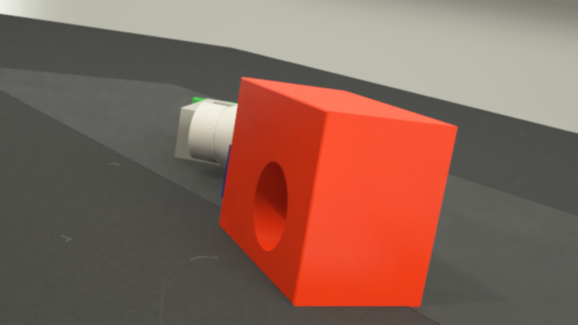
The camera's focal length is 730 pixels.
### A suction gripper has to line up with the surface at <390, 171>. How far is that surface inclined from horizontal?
90 degrees

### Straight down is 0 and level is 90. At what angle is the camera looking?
80 degrees

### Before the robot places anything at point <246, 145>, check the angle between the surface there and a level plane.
90 degrees

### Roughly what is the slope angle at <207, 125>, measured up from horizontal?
67 degrees

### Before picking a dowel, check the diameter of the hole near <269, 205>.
3.0 centimeters

